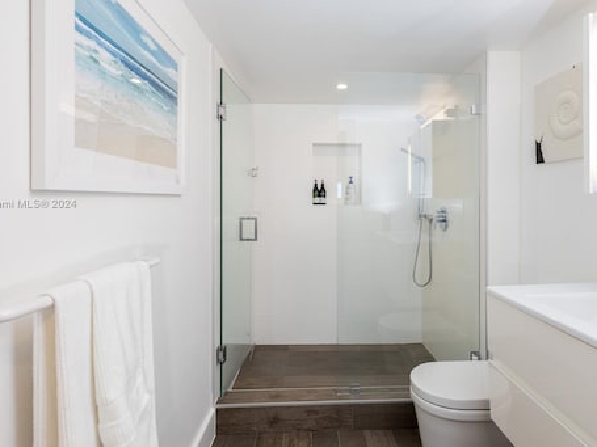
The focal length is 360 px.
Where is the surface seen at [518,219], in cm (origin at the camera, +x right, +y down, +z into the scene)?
(134, -2, 210)

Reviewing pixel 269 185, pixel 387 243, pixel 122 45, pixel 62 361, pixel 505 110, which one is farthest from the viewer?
pixel 269 185

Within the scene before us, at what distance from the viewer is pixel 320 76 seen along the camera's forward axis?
2.47 meters

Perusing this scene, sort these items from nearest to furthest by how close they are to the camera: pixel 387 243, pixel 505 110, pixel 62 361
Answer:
pixel 62 361 → pixel 505 110 → pixel 387 243

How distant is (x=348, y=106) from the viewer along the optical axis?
8.29 ft

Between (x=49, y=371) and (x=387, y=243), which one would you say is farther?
(x=387, y=243)

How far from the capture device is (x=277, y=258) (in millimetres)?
3177

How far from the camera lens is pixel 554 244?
5.90ft

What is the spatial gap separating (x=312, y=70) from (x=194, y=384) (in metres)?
1.98

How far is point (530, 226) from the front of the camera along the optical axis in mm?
1993

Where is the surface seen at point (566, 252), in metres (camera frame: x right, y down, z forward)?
(1.34, 0.14, 1.72)

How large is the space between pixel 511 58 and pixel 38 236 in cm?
240

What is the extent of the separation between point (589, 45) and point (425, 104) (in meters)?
1.08

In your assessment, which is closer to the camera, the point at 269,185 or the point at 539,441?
the point at 539,441

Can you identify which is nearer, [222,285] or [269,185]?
[222,285]

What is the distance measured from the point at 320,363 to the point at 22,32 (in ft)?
8.11

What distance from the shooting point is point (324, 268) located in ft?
10.1

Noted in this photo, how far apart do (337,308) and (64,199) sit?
2.11 m

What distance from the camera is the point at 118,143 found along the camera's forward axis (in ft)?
3.55

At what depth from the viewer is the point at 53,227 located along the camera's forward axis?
0.88 m

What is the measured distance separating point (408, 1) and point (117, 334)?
1646 mm

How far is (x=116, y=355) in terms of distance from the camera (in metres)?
0.90

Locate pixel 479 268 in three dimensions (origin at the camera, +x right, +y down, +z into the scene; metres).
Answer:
(1.14, 0.28, 2.20)
